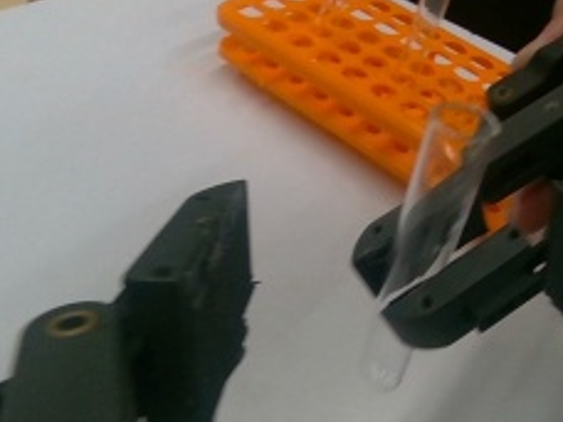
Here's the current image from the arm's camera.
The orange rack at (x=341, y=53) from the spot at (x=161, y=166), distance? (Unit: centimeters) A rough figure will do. approximately 13 centimeters
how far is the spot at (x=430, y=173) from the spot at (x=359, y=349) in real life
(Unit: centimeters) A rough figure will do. approximately 15 centimeters
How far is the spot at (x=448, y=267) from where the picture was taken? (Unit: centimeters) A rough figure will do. approximately 13 centimeters
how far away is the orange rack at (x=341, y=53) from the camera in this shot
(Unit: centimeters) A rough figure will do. approximately 34 centimeters
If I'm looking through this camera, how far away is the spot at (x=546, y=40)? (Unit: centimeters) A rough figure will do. approximately 15 centimeters
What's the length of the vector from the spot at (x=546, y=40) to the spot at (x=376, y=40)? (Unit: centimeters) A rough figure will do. approximately 22 centimeters
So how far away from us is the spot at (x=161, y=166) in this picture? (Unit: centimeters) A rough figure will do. approximately 32 centimeters
